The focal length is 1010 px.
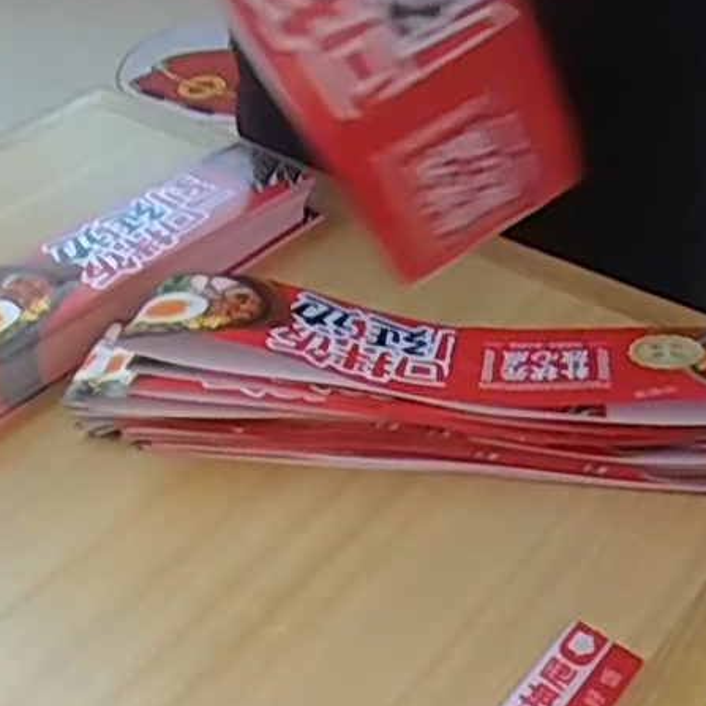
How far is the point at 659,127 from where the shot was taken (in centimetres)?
73.6

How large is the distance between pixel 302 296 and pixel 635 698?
0.270 m

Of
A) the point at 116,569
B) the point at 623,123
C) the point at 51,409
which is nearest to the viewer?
the point at 116,569

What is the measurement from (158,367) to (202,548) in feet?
0.308

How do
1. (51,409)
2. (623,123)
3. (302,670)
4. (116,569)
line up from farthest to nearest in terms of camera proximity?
1. (623,123)
2. (51,409)
3. (116,569)
4. (302,670)

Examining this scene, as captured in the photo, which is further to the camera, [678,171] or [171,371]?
[678,171]

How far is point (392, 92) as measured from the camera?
326 mm

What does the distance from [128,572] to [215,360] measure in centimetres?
11.0

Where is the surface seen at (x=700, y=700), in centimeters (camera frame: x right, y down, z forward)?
(13.8, 13.8, 39.4)

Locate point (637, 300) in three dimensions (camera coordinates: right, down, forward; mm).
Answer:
(171, -31, 604)

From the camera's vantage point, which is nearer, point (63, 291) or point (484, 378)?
point (484, 378)

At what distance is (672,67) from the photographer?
0.675m

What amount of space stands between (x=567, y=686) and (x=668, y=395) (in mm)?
149

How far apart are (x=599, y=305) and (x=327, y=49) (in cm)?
33.3

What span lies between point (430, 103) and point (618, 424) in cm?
21.3

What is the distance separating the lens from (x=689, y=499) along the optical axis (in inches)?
18.98

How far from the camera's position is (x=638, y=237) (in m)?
0.842

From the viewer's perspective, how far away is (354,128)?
33.1 centimetres

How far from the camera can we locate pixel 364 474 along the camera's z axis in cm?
50.6

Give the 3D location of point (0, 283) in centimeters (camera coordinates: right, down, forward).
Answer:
(-21.0, -4.1, 61.1)

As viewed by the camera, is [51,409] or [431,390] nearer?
[431,390]

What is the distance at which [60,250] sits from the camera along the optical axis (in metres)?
0.631

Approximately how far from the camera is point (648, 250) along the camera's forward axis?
2.775ft
